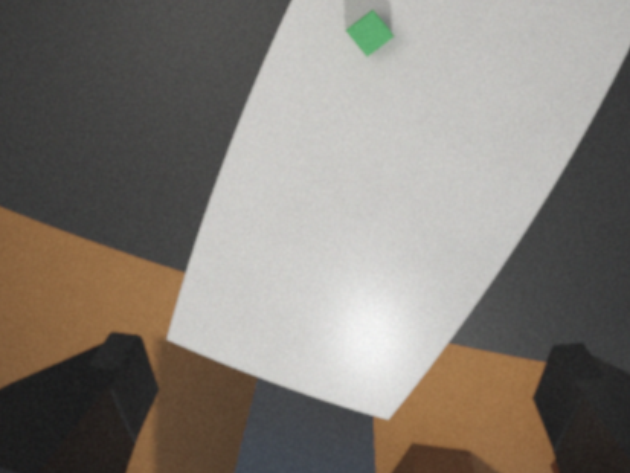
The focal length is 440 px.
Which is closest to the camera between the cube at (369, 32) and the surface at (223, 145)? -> The cube at (369, 32).
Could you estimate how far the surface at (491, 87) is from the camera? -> Approximately 251 millimeters.
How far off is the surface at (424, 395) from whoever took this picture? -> Approximately 1293 millimeters.
